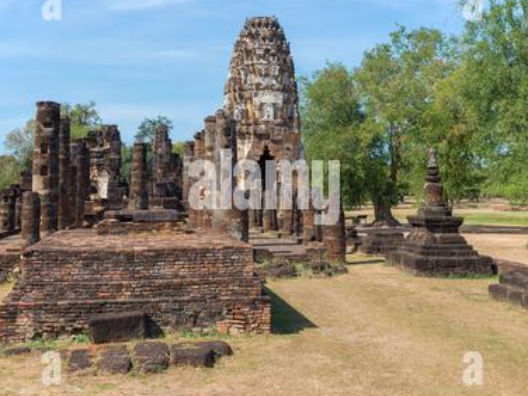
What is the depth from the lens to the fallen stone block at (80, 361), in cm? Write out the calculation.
Edge pixels: (67, 362), (93, 362)
Actual size across the line of sight ≈ 31.1 cm
Size in the image = 93 − 67 = 26 px
Focal length ≈ 610 px
Depth = focal length × actual size ÷ size in the image = 610 × 31.1 ÷ 26 = 729.7 cm
